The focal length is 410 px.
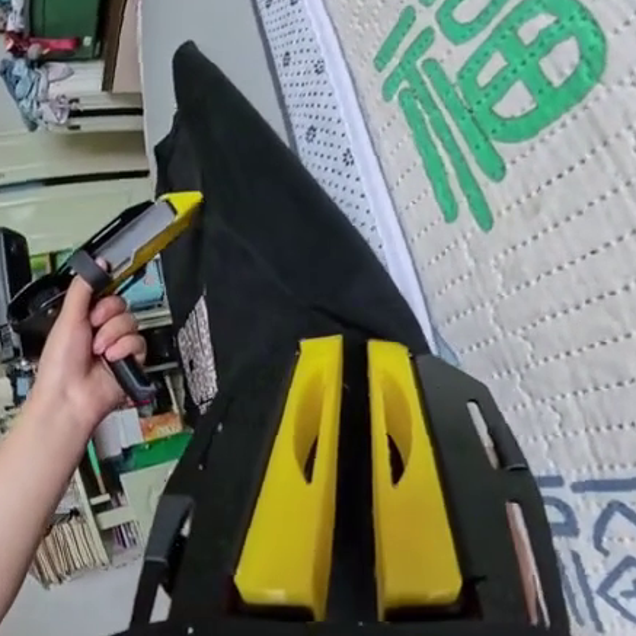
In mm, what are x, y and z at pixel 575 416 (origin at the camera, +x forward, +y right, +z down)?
(140, 102, 38)

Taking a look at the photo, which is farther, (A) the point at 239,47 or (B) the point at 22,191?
(B) the point at 22,191

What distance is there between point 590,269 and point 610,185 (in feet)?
0.104

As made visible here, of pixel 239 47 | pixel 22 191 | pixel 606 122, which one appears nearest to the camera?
pixel 606 122

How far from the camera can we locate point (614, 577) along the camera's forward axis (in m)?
0.122

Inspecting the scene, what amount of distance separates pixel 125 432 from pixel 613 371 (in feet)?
9.303

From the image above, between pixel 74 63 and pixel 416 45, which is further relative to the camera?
pixel 74 63

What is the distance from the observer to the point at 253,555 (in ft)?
0.204

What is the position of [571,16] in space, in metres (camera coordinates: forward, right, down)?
(0.112, 0.089, -0.115)

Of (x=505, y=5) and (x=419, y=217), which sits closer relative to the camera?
(x=505, y=5)

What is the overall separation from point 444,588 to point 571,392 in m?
0.120

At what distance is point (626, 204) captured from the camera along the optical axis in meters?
0.113

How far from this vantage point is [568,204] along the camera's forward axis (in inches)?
5.25

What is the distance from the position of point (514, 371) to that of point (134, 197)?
2920 millimetres

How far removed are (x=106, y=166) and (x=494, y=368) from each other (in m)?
2.982

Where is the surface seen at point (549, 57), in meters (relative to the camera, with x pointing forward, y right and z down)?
(0.125, 0.085, -0.102)

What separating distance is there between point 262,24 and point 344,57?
12.6 centimetres

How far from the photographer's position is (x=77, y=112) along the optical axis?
181.6 centimetres

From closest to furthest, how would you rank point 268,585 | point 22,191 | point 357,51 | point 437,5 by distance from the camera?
point 268,585
point 437,5
point 357,51
point 22,191

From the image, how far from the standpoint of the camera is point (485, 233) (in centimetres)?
17.0

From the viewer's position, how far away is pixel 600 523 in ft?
0.427

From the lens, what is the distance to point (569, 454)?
0.144m

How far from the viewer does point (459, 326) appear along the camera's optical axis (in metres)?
0.191
